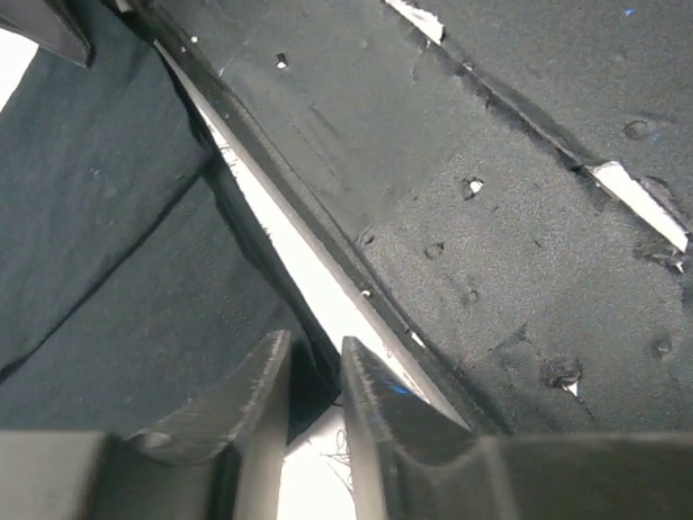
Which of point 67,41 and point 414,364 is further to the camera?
point 67,41

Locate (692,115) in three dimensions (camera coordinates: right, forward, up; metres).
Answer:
(0.082, 0.126, 0.034)

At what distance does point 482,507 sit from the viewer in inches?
1.21

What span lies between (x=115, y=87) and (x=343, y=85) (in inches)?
4.56

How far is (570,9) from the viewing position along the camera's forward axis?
0.144 m

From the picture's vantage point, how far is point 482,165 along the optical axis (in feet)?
0.483

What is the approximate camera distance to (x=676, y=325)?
4.71 inches

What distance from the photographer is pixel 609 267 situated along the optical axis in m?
0.128

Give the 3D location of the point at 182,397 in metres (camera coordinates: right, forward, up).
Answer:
(-0.058, 0.178, -0.049)

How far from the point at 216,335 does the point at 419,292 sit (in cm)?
7.4

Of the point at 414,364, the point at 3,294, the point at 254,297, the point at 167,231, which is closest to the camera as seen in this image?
the point at 414,364

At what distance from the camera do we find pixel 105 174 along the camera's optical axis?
219 mm

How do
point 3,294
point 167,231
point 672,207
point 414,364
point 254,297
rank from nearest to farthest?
1. point 672,207
2. point 414,364
3. point 254,297
4. point 167,231
5. point 3,294

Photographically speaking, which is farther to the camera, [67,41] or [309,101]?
[67,41]

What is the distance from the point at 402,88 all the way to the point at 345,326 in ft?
0.250

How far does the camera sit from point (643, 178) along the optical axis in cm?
12.8

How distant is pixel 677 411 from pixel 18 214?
0.275 meters

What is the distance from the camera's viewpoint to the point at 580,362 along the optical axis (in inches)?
5.00

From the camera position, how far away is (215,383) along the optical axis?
17.3 centimetres

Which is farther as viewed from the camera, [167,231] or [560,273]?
[167,231]

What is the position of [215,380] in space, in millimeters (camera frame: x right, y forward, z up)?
(-45, 173, -42)

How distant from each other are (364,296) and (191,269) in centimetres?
7.0

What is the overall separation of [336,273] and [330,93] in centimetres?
6.2
